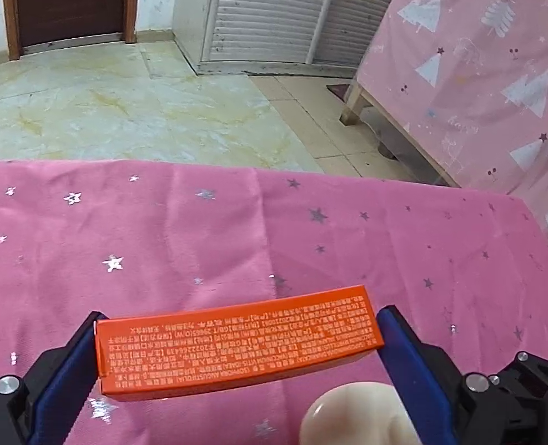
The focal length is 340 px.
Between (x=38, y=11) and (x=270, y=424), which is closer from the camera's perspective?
(x=270, y=424)

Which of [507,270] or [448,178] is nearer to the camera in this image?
[507,270]

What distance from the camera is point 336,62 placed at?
2229 millimetres

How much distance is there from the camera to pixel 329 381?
0.529ft

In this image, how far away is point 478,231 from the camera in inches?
11.11

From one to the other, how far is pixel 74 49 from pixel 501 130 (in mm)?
2455

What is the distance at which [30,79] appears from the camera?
1479 millimetres

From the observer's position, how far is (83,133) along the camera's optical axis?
1295mm

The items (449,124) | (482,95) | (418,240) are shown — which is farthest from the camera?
(449,124)

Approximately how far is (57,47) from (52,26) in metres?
0.165

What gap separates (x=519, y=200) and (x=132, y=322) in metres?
0.449

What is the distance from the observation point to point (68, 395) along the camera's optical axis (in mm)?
70

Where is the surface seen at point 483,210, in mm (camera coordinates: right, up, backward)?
(220, 13, -308)

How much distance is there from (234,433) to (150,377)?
7.4cm

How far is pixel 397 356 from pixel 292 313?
1.42 inches

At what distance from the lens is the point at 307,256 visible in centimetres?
20.9

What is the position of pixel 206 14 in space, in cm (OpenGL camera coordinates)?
(-33.3, 111.0, -154.5)

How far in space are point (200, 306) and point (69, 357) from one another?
0.314ft

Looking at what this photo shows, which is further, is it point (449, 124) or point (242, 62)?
point (242, 62)

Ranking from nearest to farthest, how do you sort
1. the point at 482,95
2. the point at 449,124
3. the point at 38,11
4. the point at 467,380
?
the point at 467,380 → the point at 482,95 → the point at 449,124 → the point at 38,11

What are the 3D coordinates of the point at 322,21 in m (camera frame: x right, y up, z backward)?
(0.334, 1.256, -1.870)

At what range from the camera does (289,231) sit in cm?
21.7

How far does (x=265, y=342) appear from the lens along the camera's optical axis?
3.82 inches
